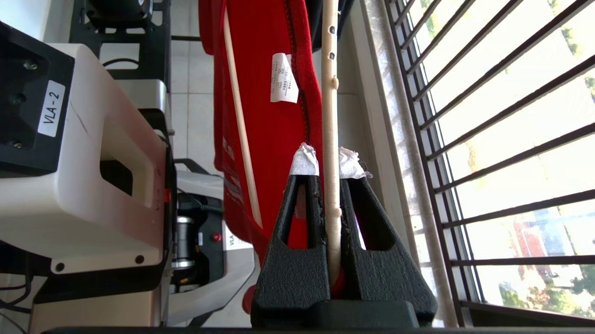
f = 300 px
Of pixel (x=56, y=90) and pixel (x=128, y=239), which has the smaller depth? Answer: pixel (x=56, y=90)
What is the distance between pixel (x=104, y=53) and pixel (x=56, y=90), measured point to point? Answer: 36.8 cm
What margin of depth does pixel (x=155, y=317) have over pixel (x=58, y=125)? Answer: 16.9 cm
depth of pixel (x=104, y=53) Answer: 52.6 cm
How far off is pixel (x=155, y=317) from pixel (x=49, y=157)? Answer: 27.5 cm
Report the point-to-point distance between pixel (x=128, y=239) and pixel (x=207, y=206). Answer: 72.7 cm
Which one is farther, camera-wise: pixel (x=207, y=206) or pixel (x=49, y=157)? Answer: pixel (x=207, y=206)
